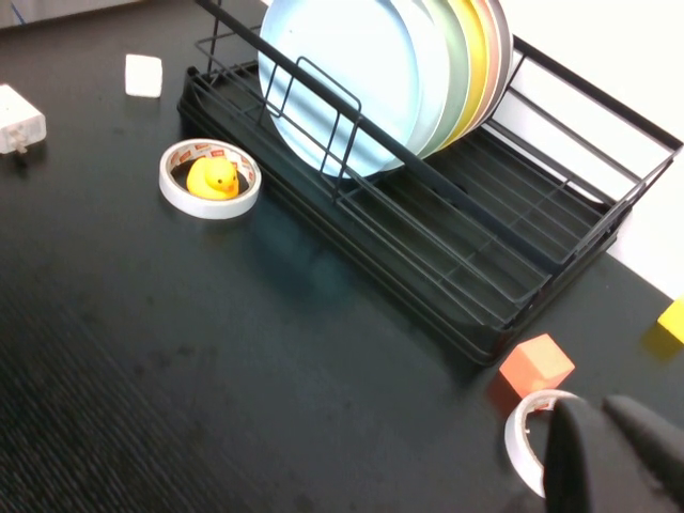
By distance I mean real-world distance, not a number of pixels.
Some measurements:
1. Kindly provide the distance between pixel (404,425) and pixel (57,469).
9.4 in
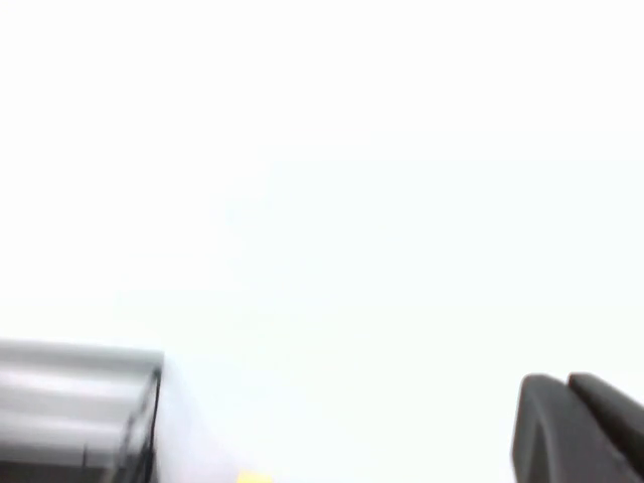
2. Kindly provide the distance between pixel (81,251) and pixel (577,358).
20.1 in
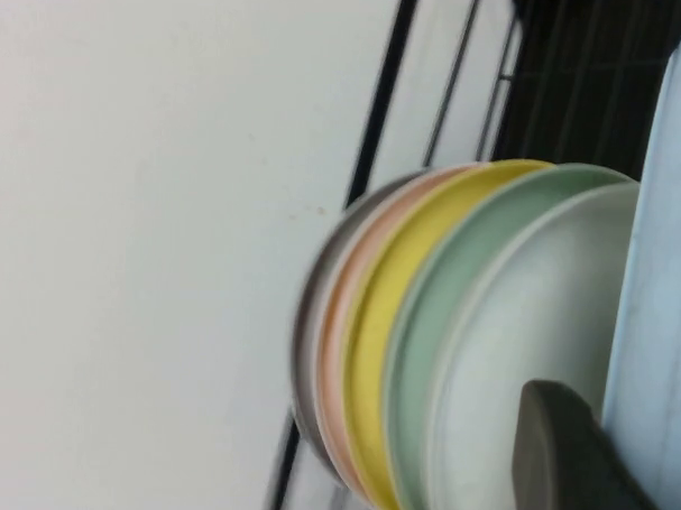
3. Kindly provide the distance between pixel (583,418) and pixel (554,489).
0.8 in
